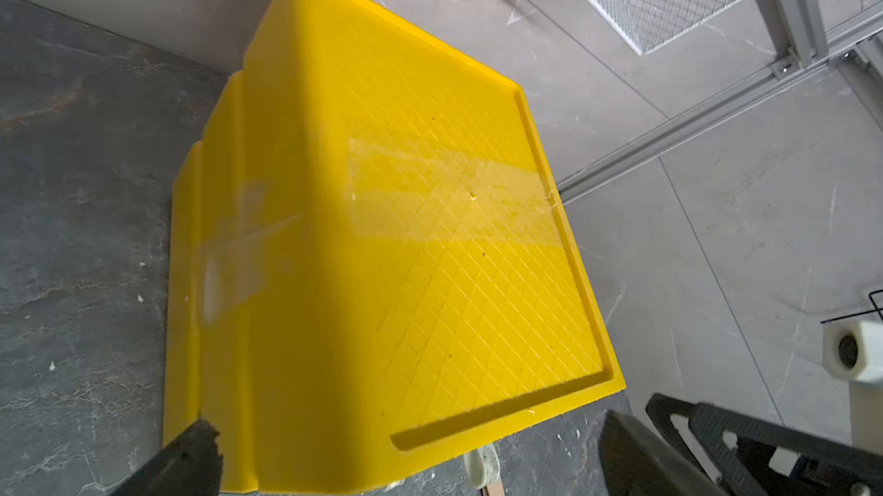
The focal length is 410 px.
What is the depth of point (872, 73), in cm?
55.2
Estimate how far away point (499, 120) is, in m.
0.261
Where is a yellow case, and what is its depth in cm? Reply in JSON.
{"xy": [399, 244], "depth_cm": 16.1}
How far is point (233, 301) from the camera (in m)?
0.197
